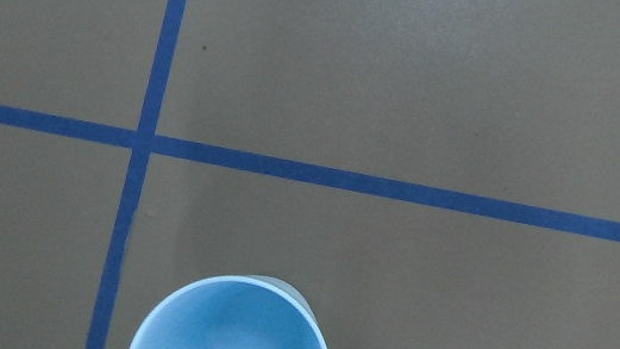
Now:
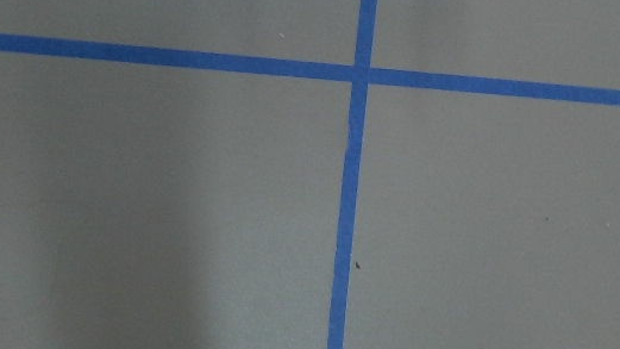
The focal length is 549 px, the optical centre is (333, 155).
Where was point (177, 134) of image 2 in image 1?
out of view
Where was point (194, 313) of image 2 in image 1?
out of view
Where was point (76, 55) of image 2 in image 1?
[581, 231]
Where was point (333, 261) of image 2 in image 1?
out of view
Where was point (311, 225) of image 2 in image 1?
out of view
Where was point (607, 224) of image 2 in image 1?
out of view
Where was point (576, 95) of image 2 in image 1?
out of view
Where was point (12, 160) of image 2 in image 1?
[499, 341]
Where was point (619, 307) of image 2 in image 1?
out of view
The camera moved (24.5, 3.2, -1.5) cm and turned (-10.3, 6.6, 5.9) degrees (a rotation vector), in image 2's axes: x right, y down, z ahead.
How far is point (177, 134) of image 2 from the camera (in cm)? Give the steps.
Same point in image 1: out of view, so can't triangulate
Depth ≈ 32.6 cm
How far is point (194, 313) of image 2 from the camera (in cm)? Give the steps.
Same point in image 1: out of view, so can't triangulate
Depth ≈ 33.6 cm
